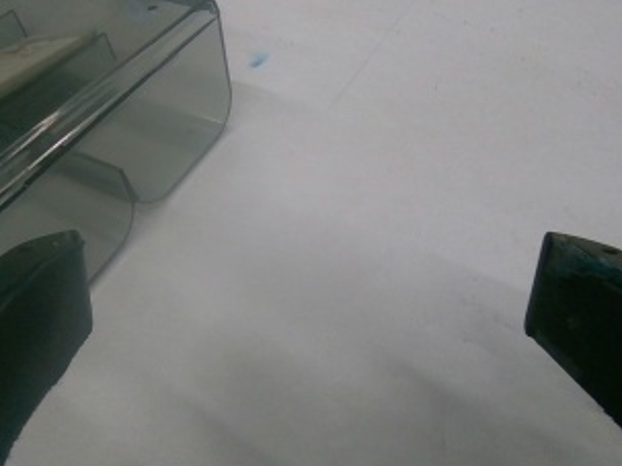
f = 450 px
Measure the spot at pixel (134, 446) to the box at (42, 140), straight line. Report lengths in centimeters. Round it.
8 cm
How far off is the box at (42, 140) from whoever took this picture, in centimeters? Round it.
11 cm
So how far away from us is the spot at pixel (239, 76) in this picture, in centimeters? Round it.
20 cm
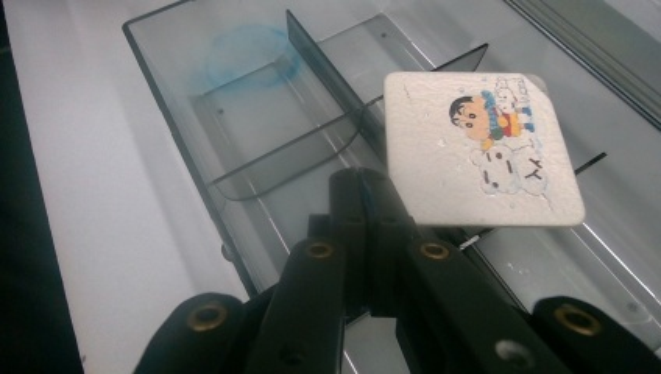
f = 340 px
Measure the white tile at (479, 147) to the spot at pixel (348, 217), straight line. Report lengths in centimeters. Round it.
6 cm
How far off is the white tile at (479, 147) from whoever took this picture, in centimeters? Round it.
11 cm
So how far away from us is the spot at pixel (348, 217) in this picture, in centimeters? Round it.
8 cm
